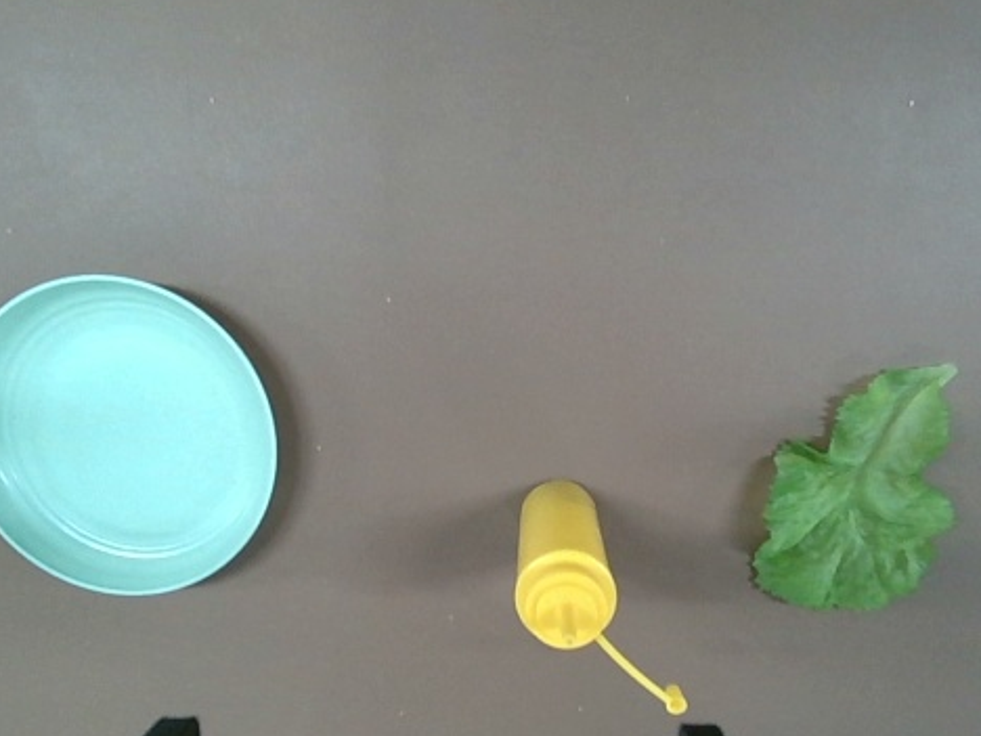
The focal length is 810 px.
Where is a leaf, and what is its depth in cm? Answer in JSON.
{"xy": [856, 516], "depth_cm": 49.8}
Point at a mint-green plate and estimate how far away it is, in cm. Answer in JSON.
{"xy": [114, 430], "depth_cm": 50.6}
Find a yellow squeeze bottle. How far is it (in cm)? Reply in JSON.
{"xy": [567, 588], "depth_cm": 36.5}
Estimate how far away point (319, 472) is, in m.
0.513
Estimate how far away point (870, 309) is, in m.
0.477
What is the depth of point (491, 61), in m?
0.453
